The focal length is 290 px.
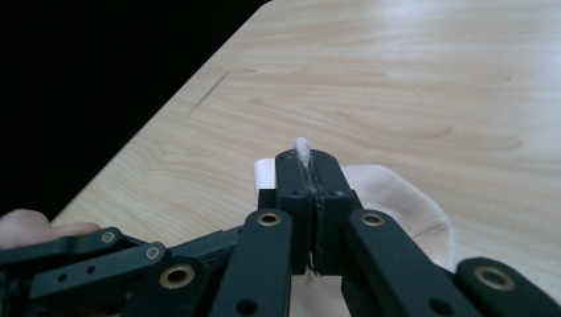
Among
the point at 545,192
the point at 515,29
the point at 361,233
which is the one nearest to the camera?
the point at 361,233

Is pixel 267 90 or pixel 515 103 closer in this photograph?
pixel 515 103

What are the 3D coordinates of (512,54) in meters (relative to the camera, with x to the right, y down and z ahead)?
(0.191, -0.085, 0.235)

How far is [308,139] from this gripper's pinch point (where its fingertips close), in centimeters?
15.9

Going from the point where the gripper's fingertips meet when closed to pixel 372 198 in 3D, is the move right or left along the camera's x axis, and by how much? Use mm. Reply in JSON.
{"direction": "right", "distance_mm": 56}

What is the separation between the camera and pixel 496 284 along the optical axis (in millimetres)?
54

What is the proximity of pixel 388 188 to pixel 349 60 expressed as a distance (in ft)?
0.58

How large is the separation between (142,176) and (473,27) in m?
0.39

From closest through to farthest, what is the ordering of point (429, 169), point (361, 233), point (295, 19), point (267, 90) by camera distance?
1. point (361, 233)
2. point (429, 169)
3. point (267, 90)
4. point (295, 19)

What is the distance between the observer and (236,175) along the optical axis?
0.28m

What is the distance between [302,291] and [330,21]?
1.134ft

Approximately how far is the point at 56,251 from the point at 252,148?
0.20 meters

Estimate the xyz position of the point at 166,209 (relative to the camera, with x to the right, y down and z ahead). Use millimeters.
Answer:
(-115, 52, 289)

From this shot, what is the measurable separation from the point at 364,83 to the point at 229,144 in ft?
0.50

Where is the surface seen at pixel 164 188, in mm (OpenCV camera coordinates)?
(-125, 33, 310)

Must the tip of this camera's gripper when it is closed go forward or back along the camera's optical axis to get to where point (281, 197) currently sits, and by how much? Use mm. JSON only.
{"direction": "back", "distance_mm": 34}

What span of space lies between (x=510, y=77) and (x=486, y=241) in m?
0.14

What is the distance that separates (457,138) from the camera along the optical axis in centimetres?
20.9

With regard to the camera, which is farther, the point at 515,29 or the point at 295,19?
the point at 295,19

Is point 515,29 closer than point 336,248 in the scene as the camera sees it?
No

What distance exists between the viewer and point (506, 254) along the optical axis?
15.5 cm

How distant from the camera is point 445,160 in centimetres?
20.2

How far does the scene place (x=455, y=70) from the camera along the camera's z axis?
24.8 centimetres

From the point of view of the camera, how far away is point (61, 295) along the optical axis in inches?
4.22

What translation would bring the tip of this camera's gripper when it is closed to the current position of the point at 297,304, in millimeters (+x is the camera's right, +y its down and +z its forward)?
(2, 87, 70)

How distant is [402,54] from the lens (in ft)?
0.95

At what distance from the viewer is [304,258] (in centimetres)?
8.1
